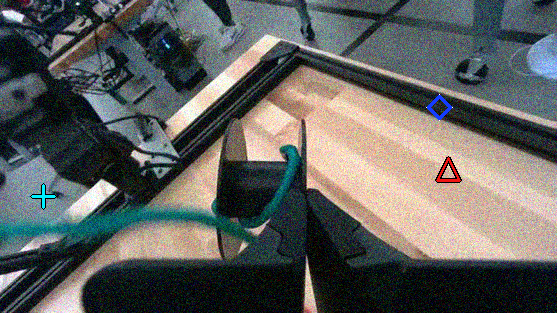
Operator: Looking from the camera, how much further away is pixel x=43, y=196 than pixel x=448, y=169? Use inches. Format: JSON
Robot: {"answer_in": 68.3}
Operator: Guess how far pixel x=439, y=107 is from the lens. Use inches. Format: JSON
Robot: {"answer_in": 13.0}
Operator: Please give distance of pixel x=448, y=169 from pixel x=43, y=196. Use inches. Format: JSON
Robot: {"answer_in": 101.4}
